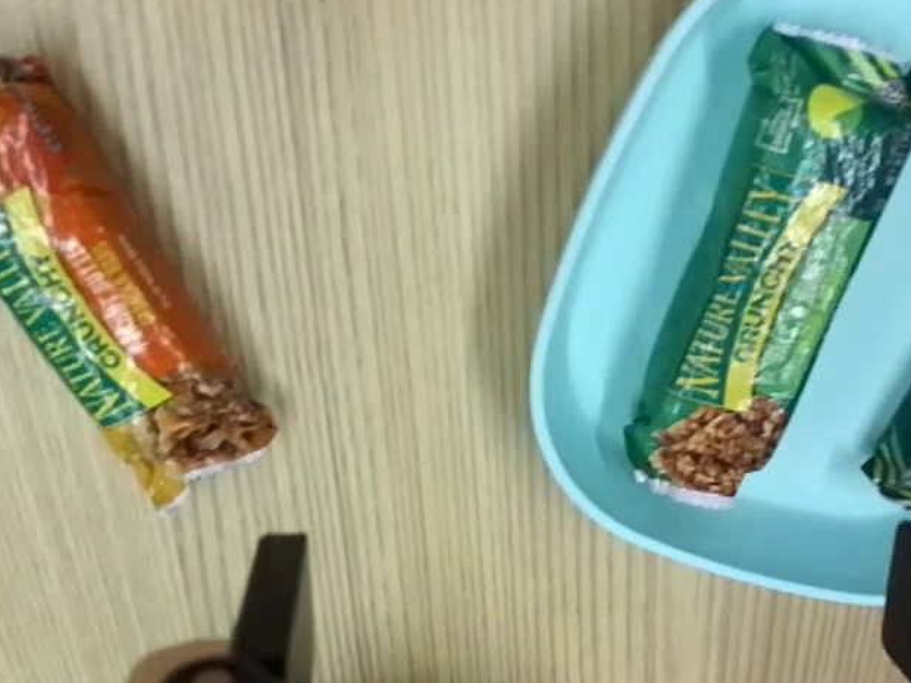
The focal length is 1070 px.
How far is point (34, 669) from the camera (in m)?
0.368
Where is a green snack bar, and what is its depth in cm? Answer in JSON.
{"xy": [836, 99], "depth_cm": 26.5}
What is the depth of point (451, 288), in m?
0.312
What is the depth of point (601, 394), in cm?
32.7
